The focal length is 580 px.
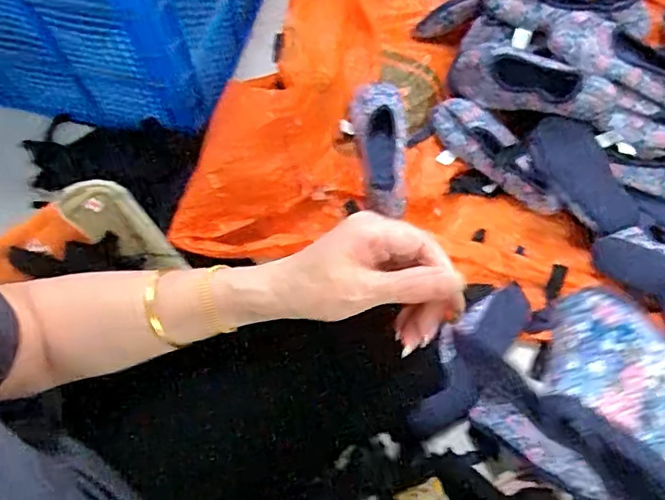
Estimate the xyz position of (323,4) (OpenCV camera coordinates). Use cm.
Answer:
(-1.7, -46.1, 109.2)

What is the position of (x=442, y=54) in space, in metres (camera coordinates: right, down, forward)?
(0.200, -0.355, 1.056)

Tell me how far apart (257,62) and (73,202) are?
2.172 feet

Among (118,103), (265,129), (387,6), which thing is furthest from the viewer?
(387,6)

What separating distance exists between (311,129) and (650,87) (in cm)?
51.2

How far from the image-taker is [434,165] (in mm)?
981

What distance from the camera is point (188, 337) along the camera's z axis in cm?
41.1

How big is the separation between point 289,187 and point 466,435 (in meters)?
0.451

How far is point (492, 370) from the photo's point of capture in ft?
2.682

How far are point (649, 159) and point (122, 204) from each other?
781 mm

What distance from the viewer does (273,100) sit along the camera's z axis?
32.52 inches

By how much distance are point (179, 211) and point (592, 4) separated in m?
0.722

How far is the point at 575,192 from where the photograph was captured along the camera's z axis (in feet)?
3.036

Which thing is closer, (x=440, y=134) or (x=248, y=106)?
(x=248, y=106)

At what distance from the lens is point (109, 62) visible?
928 mm

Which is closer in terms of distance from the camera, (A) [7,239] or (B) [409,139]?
(A) [7,239]

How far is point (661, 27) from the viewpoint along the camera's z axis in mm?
1065

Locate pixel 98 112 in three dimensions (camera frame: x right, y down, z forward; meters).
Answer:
(-0.425, -0.250, 1.053)

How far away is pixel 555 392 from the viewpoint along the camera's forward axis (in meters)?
0.270

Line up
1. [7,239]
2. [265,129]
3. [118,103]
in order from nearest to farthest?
[7,239], [265,129], [118,103]

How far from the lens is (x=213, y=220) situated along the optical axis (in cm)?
87.6

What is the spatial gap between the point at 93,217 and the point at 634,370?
458mm
